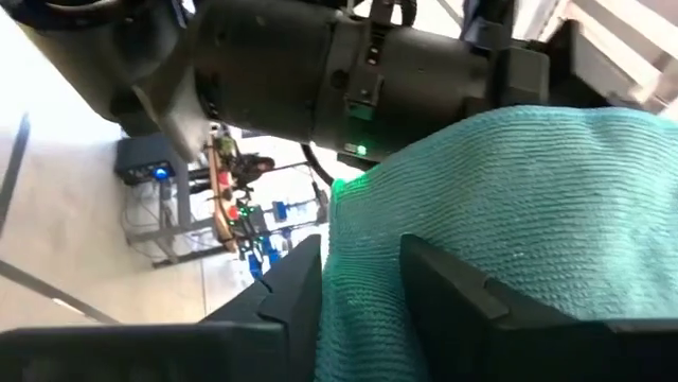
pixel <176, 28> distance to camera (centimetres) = 15.1
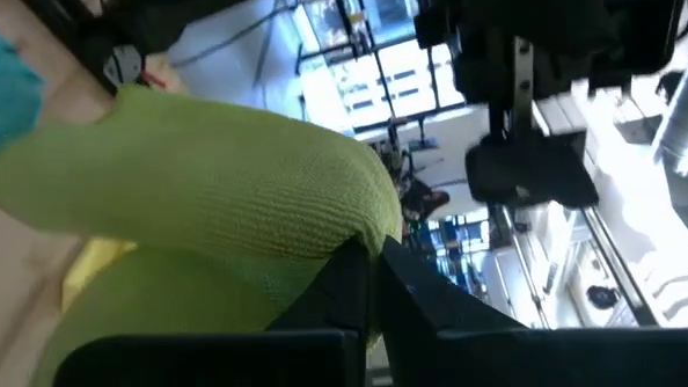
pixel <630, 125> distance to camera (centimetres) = 280.1
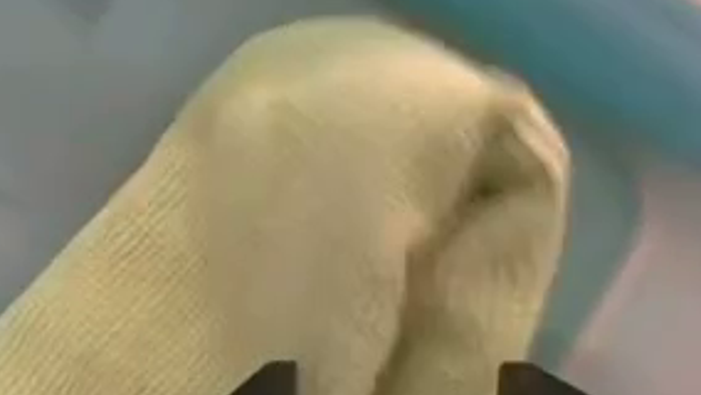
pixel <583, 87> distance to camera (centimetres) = 18.6
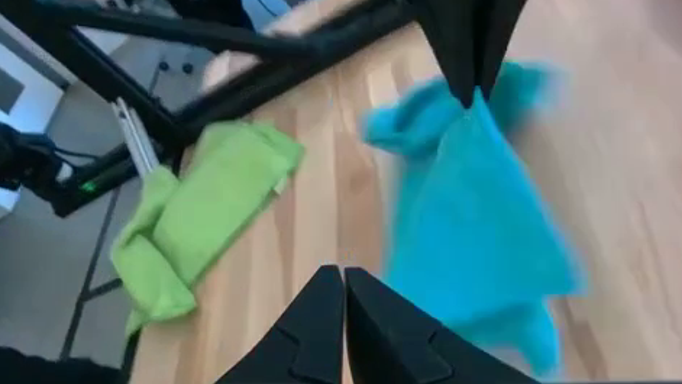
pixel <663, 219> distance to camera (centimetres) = 27.0
